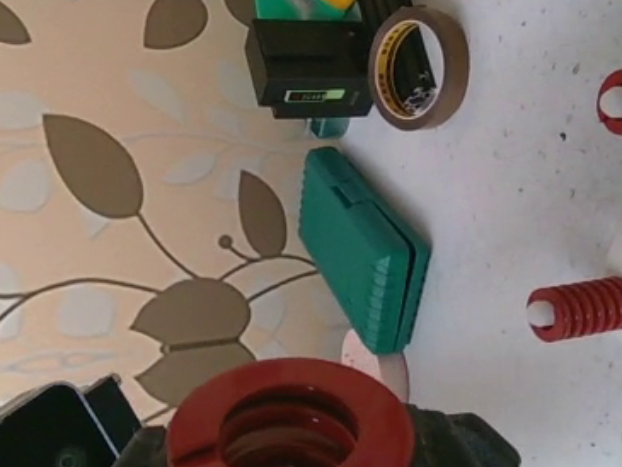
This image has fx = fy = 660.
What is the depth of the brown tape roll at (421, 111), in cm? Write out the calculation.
Physical size ~ 9.6 cm
Opposite edges: (419, 7), (419, 128)
Apparent size = 128 - 7 = 121 px
Depth = focal length * physical size / apparent size = 660 * 9.6 / 121 = 52.4 cm
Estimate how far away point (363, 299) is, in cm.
62.1
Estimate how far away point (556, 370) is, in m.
0.439
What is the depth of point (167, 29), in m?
0.814
